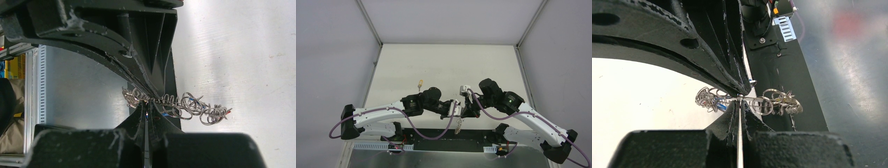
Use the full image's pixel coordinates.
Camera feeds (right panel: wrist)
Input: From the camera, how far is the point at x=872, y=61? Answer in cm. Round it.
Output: 33 cm.
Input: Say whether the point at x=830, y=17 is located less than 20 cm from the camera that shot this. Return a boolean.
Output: False
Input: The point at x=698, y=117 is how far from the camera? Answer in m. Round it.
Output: 0.35 m.
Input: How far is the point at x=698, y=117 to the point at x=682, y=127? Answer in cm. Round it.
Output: 5 cm.
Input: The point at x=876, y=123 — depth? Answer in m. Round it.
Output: 0.30 m.
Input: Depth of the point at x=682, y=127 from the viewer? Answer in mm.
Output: 352 mm.
